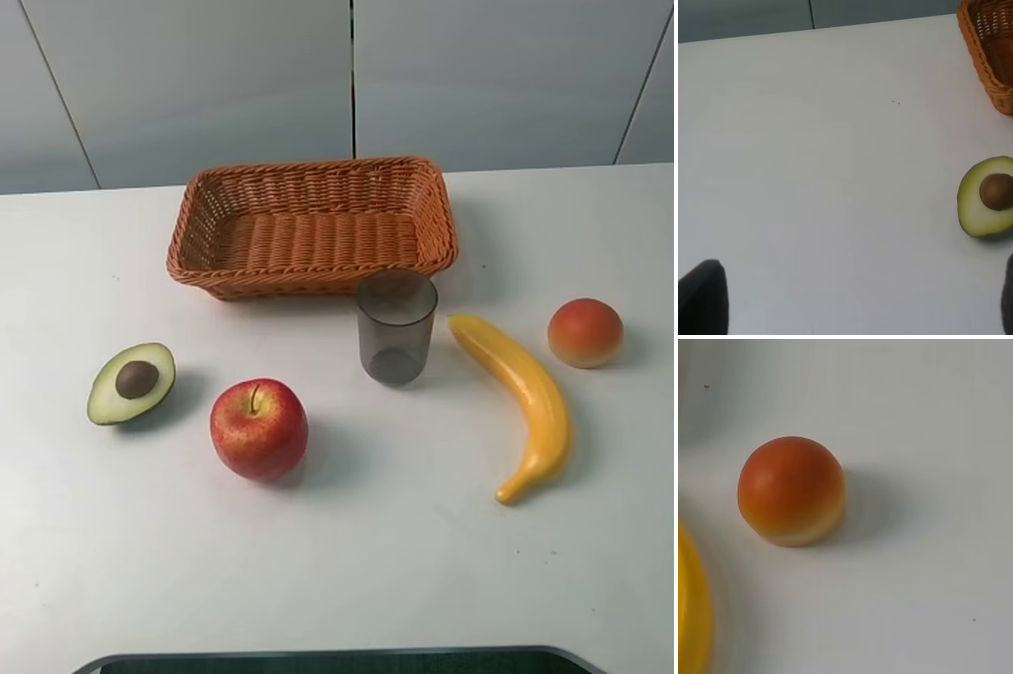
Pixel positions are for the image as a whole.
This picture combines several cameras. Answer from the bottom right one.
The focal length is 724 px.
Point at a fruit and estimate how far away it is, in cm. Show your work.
Position in the image: (791, 488)
Edges: (791, 437), (791, 547)
Apparent size = 547 - 437 = 110 px
Real size ≈ 6.6 cm
Depth = focal length · real size / apparent size = 724 · 6.6 / 110 = 43.4 cm
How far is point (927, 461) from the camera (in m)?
0.482
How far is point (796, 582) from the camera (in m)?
0.427
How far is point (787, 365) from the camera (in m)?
0.553
